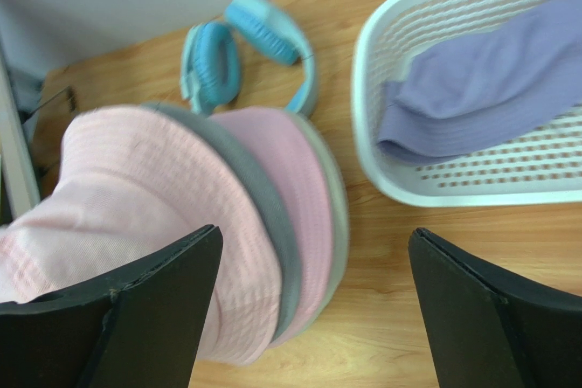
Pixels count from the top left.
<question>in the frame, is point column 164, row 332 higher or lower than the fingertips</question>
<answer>lower</answer>
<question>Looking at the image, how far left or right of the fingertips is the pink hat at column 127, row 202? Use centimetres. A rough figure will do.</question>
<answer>12 cm left</answer>
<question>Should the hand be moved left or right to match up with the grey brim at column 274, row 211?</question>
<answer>left</answer>
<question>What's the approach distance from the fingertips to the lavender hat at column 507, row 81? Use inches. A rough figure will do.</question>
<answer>8 in</answer>
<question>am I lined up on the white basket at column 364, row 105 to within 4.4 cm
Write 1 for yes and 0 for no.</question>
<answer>0</answer>
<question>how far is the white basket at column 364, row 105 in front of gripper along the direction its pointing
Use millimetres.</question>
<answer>217 mm</answer>
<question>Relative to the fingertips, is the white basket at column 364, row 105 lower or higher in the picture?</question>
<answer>higher</answer>
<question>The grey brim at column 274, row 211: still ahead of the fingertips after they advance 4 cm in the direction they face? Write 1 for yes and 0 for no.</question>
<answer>1</answer>
